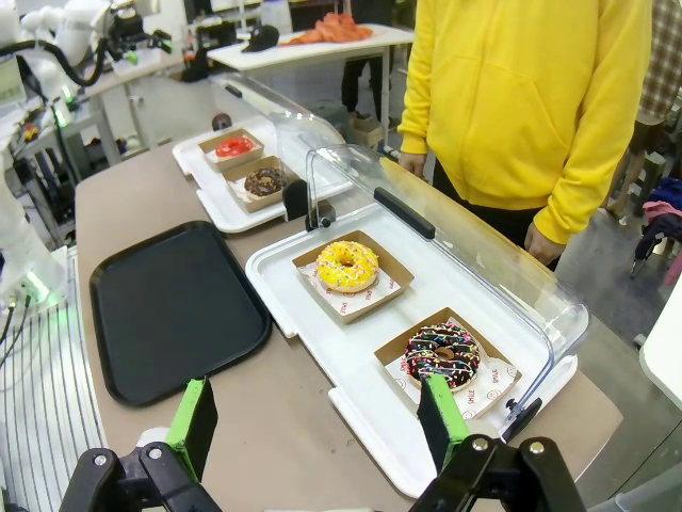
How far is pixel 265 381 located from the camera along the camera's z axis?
18.86 inches

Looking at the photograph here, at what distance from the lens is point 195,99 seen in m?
3.01

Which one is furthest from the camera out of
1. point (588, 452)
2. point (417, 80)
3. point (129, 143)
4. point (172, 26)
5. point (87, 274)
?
point (172, 26)

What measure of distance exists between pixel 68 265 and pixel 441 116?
968 millimetres

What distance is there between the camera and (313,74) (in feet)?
9.74

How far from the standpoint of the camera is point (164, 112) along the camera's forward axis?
2912 mm

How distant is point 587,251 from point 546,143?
1628 mm

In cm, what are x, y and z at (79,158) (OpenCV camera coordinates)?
(-155.0, -62.2, 185.3)

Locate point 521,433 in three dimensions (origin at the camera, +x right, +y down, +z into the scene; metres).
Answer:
(0.219, 0.207, 0.403)

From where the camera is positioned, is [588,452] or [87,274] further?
[87,274]

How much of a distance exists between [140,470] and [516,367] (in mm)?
491

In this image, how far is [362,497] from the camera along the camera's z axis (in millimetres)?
366

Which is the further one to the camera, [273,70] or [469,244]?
[273,70]

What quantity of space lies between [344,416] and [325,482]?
3.17 inches

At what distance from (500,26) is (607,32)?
0.18 meters

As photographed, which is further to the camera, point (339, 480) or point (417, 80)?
point (417, 80)

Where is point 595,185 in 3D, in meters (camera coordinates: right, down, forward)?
(0.452, -0.140, 0.575)

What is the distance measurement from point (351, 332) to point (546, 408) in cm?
28.4

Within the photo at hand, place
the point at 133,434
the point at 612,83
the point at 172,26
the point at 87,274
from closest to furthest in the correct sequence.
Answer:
1. the point at 133,434
2. the point at 612,83
3. the point at 87,274
4. the point at 172,26

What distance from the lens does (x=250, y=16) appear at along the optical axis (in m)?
2.96

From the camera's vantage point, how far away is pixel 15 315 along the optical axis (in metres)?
0.69

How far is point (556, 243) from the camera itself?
683 millimetres

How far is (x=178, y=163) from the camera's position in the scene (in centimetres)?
91.6
